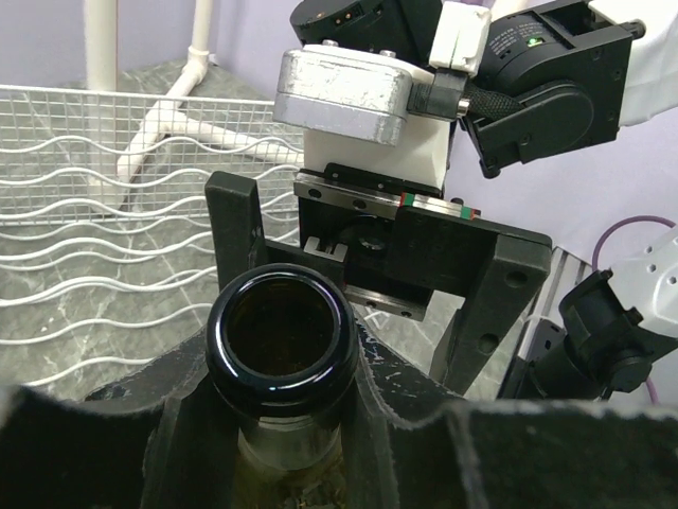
Can you tell how far the spot at pixel (576,333) is from the camera?
Options: 99 cm | 66 cm | 29 cm | 43 cm
43 cm

What distance is there between the spot at pixel (612,328) and the spot at pixel (534,398)?
Options: 8 cm | 29 cm | 12 cm | 19 cm
12 cm

Give me the depth of the spot at pixel (612,328).
Options: 40 cm | 18 cm | 8 cm
40 cm

